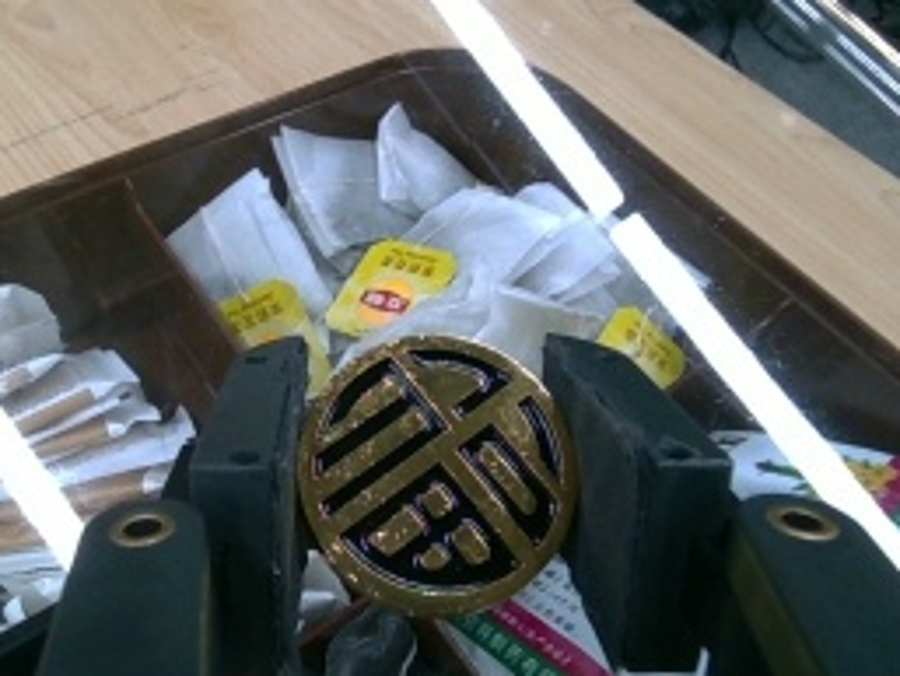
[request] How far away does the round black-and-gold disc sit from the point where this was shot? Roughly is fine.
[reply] 9 cm
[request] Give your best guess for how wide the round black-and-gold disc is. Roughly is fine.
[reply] 3 cm
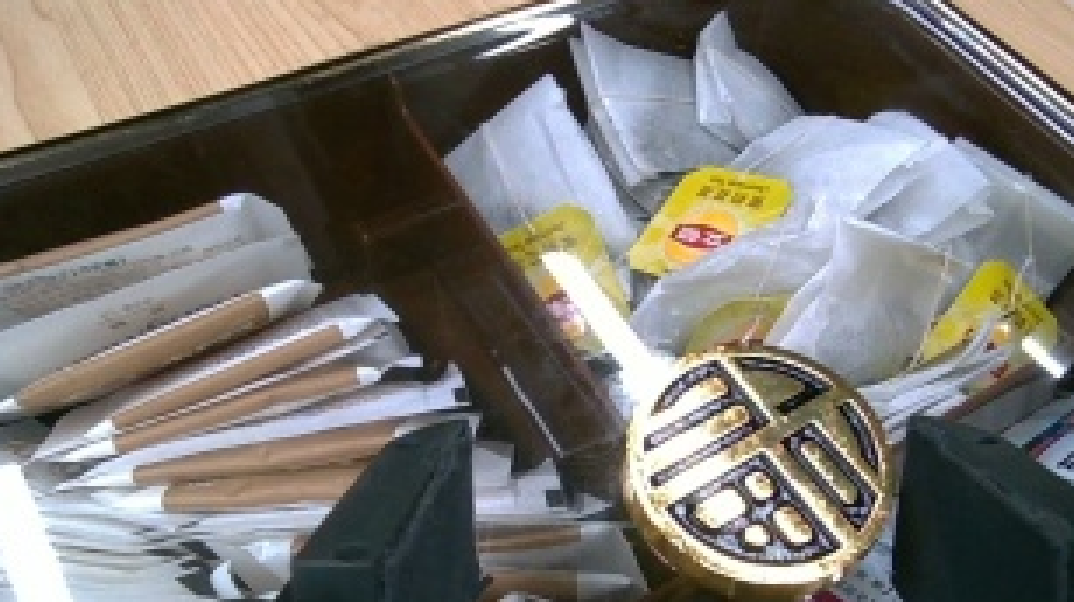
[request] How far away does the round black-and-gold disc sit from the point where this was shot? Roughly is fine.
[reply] 9 cm
